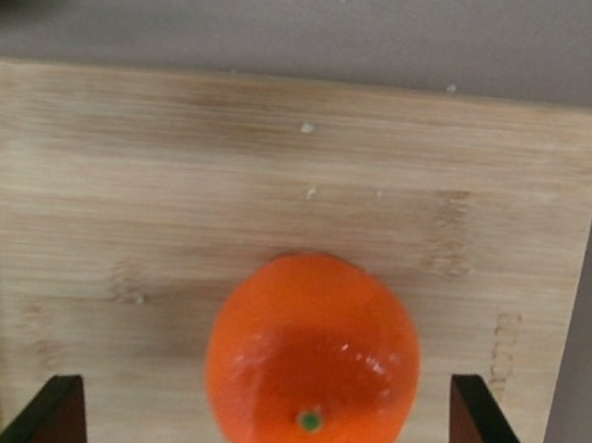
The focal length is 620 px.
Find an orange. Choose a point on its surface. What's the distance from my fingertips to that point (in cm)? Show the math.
Where the fingertips would meet: at (269, 388), depth ≈ 16.4 cm
Orange: at (313, 364), depth ≈ 19.0 cm
Ahead = object depth − fingertip depth = 19.0 − 16.4 = 2.6 cm
Right of the fingertips ≈ 1.2 cm
Down from the fingertips ≈ 0.2 cm
Total distance = √(ahead² + right² + down²) = √(2.6² + 1.2² + 0.2²) = 2.9 cm
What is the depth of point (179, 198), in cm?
23.1
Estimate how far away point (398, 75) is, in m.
0.238
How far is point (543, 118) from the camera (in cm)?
23.0
